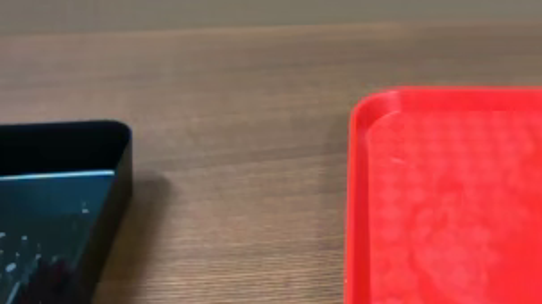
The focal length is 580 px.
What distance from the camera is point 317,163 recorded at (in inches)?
16.13

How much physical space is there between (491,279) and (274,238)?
0.126 metres

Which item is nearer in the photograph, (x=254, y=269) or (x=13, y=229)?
(x=254, y=269)

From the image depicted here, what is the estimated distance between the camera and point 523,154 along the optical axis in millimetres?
392

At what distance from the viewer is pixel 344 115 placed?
0.456 metres

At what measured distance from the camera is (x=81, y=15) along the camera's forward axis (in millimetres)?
610

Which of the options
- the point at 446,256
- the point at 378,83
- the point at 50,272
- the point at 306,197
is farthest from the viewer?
the point at 378,83

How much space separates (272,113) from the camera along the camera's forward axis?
466 mm

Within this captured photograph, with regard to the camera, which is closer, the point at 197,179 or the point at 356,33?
the point at 197,179

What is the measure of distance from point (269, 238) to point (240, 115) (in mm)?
140

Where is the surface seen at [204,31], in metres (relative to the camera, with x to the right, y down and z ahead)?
(-0.065, -0.124, 0.604)

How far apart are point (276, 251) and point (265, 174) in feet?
0.241

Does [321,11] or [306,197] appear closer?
[306,197]

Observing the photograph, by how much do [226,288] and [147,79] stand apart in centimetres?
25.3

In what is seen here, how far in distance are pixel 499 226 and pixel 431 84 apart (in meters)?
0.178

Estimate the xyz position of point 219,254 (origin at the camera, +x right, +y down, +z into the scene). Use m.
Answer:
(-0.027, 0.058, 0.349)

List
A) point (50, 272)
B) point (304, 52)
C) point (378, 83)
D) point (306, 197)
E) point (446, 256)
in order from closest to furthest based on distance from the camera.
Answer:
1. point (50, 272)
2. point (446, 256)
3. point (306, 197)
4. point (378, 83)
5. point (304, 52)

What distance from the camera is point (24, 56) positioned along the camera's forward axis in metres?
0.582

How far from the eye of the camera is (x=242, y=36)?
0.586 m

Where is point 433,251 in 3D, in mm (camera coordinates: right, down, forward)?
(93, 57, 328)

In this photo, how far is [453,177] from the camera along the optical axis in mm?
379

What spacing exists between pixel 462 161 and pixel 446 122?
50 millimetres

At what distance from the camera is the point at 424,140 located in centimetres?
41.6
